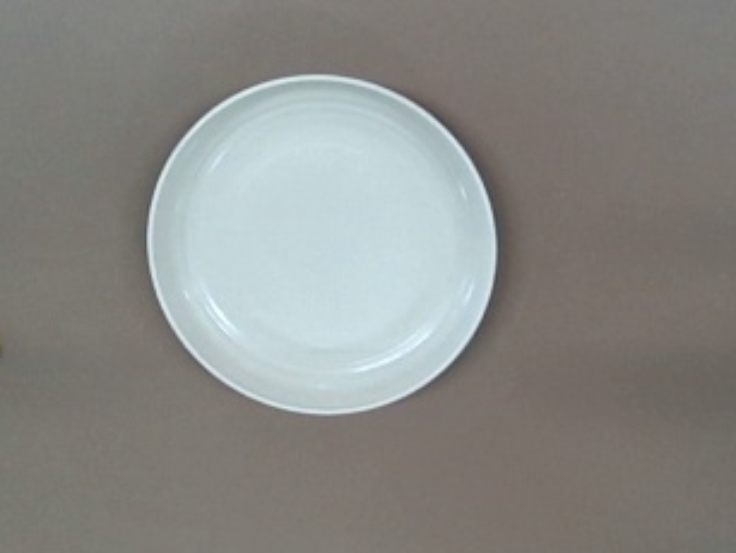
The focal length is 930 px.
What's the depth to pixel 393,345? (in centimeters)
Around 56 cm

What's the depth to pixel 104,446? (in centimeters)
Around 61 cm

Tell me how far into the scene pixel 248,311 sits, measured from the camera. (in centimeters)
Around 57 cm

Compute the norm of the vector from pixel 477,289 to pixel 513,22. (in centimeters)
Around 15 cm

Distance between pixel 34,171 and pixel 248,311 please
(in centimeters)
Around 15 cm

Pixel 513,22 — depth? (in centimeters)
Around 51 cm

